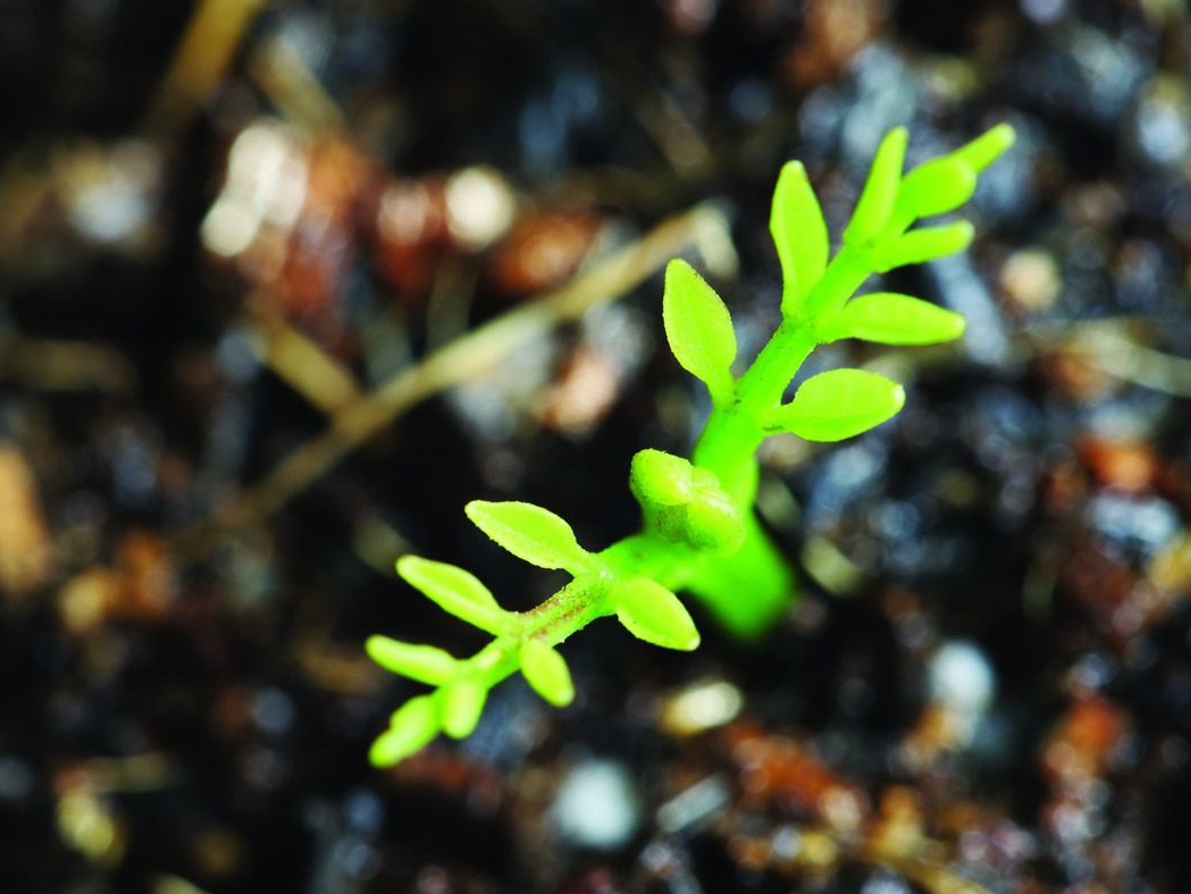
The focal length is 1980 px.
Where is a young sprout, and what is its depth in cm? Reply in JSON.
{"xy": [722, 459], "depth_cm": 5.1}
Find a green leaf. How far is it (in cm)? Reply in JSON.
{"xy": [798, 235], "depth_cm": 5.0}
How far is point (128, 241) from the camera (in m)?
0.074
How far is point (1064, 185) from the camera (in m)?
0.066
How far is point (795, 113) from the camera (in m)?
0.067
